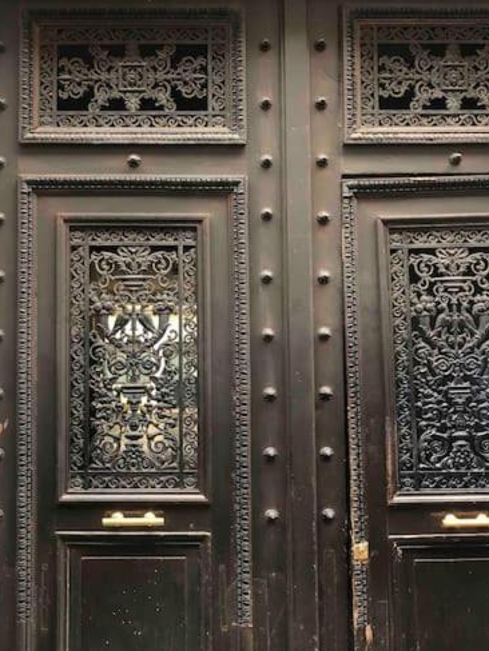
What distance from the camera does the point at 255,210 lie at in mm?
2964

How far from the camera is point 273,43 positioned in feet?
9.83

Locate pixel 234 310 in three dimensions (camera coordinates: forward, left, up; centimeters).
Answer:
(293, 4, 6)

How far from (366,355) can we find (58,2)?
6.35 ft

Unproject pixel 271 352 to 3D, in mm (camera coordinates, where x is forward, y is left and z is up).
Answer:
(2920, -111, -110)

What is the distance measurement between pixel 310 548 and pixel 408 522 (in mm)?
403

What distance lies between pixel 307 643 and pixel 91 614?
0.86 meters

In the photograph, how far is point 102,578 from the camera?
9.52ft

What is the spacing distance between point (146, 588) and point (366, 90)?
87.1 inches

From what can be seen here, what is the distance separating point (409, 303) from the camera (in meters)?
2.91

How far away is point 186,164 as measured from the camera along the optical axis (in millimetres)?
2985

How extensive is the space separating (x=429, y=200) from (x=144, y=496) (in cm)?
166

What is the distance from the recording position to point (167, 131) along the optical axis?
300 centimetres

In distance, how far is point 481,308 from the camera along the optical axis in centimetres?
288

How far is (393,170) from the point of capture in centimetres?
294

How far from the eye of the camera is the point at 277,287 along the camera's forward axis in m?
2.94

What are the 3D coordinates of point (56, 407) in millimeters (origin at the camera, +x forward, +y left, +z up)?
(2923, 743, -326)

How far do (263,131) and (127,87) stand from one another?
0.60 metres
